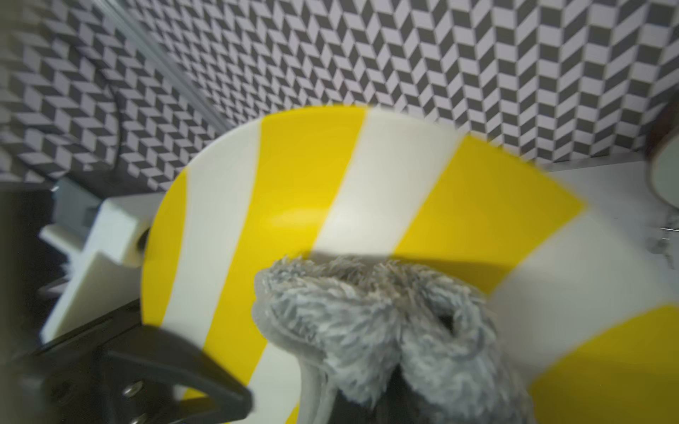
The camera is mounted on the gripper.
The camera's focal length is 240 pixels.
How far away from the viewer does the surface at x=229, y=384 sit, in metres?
0.130

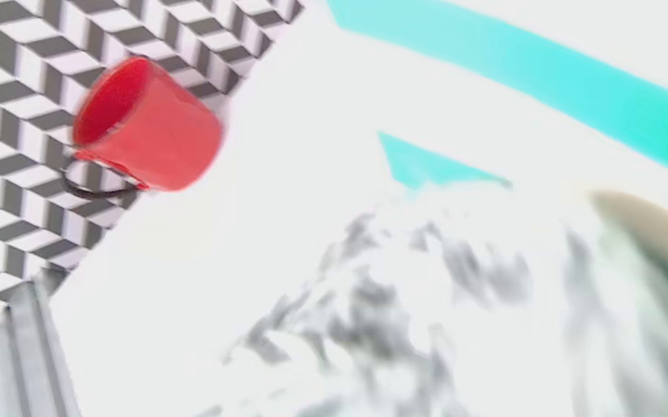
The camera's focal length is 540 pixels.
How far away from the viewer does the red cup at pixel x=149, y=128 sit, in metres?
0.462

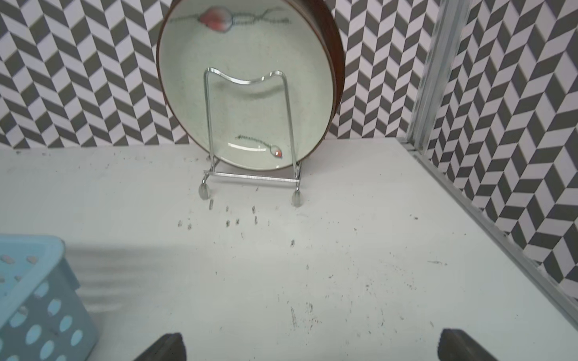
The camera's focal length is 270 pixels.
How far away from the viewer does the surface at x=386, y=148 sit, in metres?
0.473

